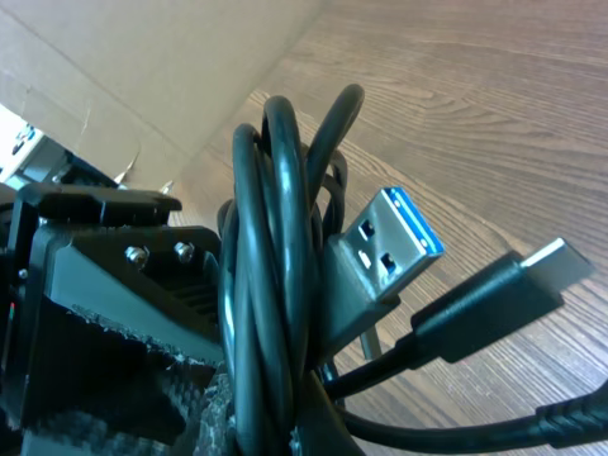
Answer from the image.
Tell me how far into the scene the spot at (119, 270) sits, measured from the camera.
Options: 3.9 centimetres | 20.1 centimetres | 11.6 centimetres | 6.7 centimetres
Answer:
11.6 centimetres
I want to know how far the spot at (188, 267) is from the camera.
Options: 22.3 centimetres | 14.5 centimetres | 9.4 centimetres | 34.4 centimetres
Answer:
14.5 centimetres
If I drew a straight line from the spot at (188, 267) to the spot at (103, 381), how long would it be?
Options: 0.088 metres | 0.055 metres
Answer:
0.055 metres
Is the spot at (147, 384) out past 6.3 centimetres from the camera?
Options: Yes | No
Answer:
Yes
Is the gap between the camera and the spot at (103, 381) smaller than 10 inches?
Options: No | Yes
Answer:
Yes
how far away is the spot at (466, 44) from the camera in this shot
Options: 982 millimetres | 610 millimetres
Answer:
610 millimetres
